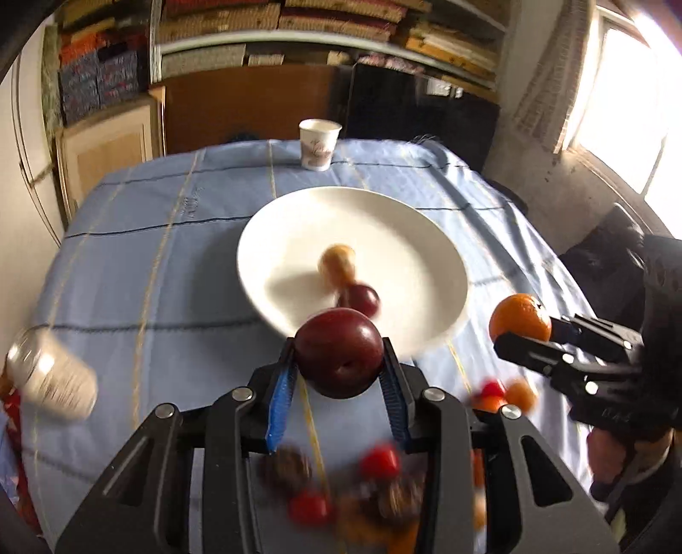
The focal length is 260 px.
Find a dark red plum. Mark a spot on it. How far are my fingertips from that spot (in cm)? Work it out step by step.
Where the fingertips would meet: pixel (336, 349), depth ~ 13.1 cm
Dark red plum: pixel (339, 352), depth ~ 9.6 cm
Forward = object depth - fingertip depth = 9.6 - 13.1 = -3.5 cm
Right of the fingertips ~ 0.1 cm
Down from the fingertips ~ -0.8 cm
Distance = sqrt(forward**2 + right**2 + down**2) = sqrt((-3.5)**2 + 0.1**2 + (-0.8)**2) = 3.6 cm
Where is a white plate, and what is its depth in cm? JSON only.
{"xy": [384, 222], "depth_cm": 35.7}
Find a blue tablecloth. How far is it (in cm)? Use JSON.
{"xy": [149, 222], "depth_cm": 30.9}
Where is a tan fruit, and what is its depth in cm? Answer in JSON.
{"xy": [338, 260], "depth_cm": 24.3}
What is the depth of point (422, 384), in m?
0.087
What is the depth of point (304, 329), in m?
0.104
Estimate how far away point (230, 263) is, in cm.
28.3
